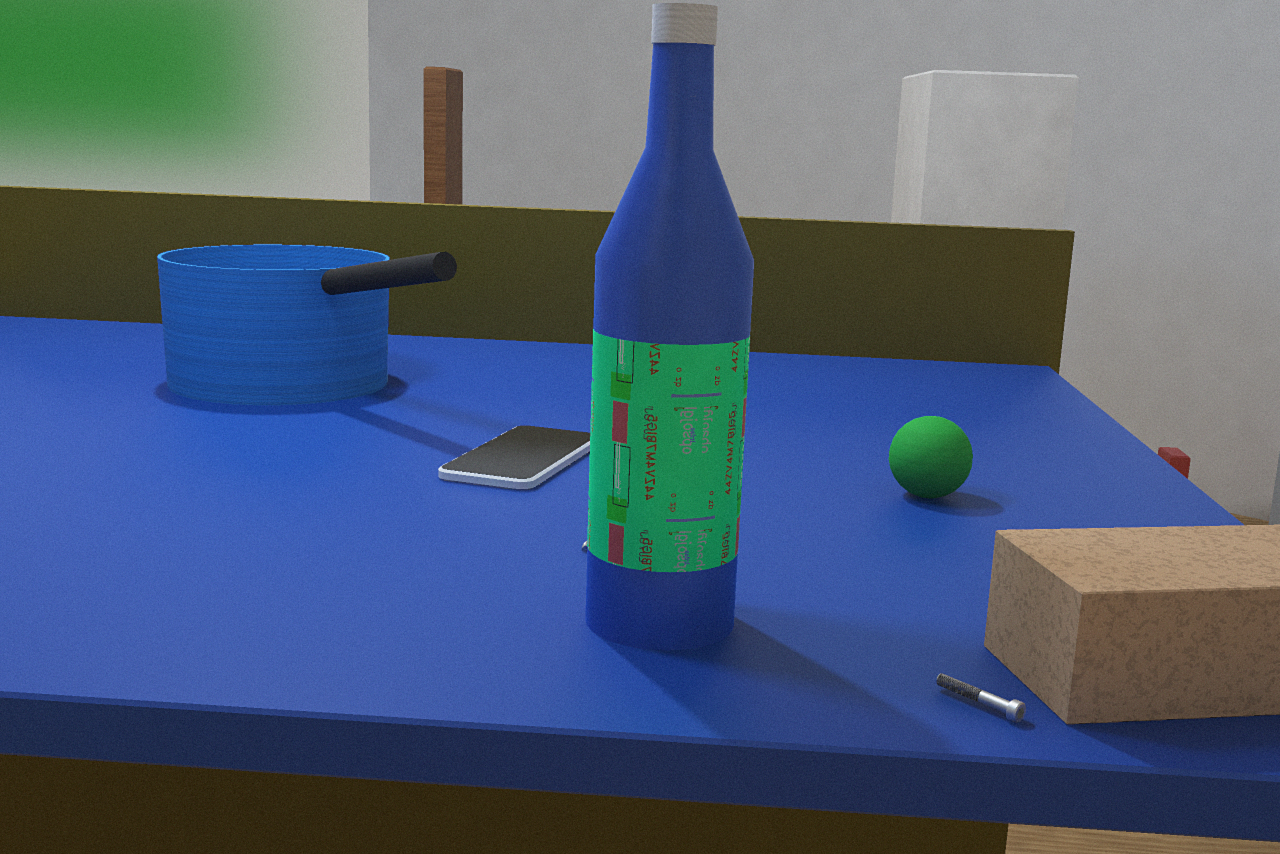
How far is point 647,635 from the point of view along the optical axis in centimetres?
63.8

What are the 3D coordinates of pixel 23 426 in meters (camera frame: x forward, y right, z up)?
(1.017, -0.475, 0.000)

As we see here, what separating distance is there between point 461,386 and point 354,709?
2.212ft

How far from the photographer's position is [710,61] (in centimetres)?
60.4

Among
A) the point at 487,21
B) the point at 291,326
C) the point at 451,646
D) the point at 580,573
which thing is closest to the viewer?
the point at 451,646

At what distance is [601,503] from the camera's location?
63.8 centimetres

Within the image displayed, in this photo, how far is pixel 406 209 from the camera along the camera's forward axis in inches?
56.77

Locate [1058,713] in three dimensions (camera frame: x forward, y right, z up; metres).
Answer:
(0.581, 0.184, -0.126)

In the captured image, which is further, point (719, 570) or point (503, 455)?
point (503, 455)

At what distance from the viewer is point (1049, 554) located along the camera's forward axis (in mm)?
608

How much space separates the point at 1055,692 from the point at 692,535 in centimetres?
17.7

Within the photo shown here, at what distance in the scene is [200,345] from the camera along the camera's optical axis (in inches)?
43.73

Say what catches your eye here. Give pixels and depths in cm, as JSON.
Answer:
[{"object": "bolt", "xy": [984, 697], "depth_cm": 58.5}, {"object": "pot", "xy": [282, 320], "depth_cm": 110.0}]

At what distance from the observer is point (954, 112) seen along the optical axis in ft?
6.400

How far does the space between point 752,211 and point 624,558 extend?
13.621 ft

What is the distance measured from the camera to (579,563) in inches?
29.78

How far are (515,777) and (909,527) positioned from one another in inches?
14.73

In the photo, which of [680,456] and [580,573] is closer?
[680,456]
